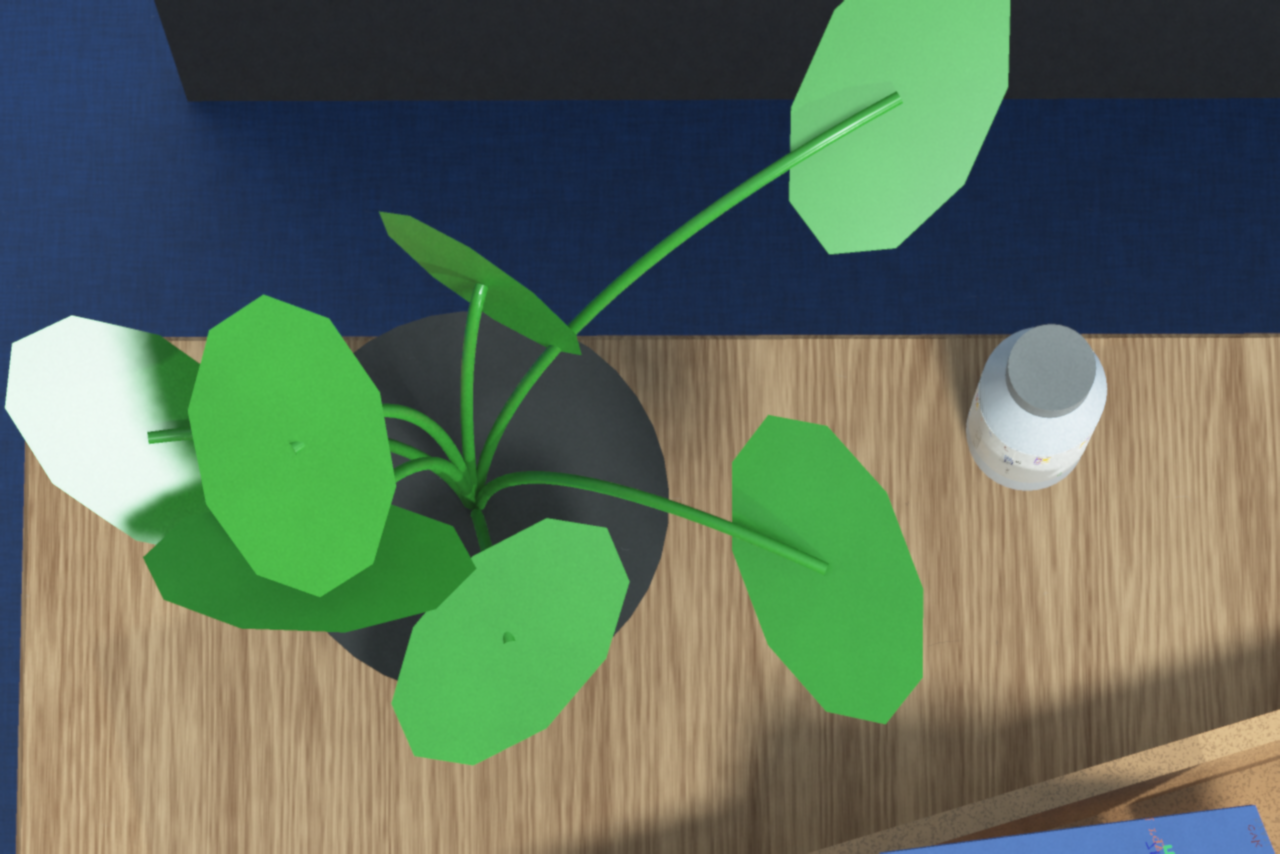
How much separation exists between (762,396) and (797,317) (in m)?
0.736

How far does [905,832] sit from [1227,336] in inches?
9.41

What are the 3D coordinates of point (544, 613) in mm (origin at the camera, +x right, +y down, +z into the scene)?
(-31, 60, 1529)

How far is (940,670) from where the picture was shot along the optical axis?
1.709 meters

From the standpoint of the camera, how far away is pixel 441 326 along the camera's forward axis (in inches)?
63.50

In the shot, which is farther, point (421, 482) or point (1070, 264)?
point (1070, 264)

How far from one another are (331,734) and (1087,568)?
0.278 metres

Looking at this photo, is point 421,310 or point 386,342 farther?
point 421,310

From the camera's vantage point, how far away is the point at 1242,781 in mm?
1698

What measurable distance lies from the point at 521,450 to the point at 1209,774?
275 mm

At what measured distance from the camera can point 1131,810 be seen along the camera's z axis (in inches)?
66.78

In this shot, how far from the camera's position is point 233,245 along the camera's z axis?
8.105 ft

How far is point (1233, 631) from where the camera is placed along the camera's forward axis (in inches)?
67.42

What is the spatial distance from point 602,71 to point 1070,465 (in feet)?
2.552

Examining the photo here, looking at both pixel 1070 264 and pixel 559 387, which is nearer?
pixel 559 387

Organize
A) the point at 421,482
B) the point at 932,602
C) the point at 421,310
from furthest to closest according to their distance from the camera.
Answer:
the point at 421,310 → the point at 932,602 → the point at 421,482

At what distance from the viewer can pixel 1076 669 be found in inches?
67.30

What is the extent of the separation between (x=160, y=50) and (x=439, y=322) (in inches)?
35.88

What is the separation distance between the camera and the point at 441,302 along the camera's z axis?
8.085 feet

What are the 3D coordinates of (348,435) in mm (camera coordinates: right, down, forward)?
(-82, 2, 1345)

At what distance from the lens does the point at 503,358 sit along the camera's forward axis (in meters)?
1.611

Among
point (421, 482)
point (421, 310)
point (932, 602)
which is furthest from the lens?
point (421, 310)

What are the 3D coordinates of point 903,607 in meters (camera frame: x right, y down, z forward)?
(0.079, 0.054, 1.425)
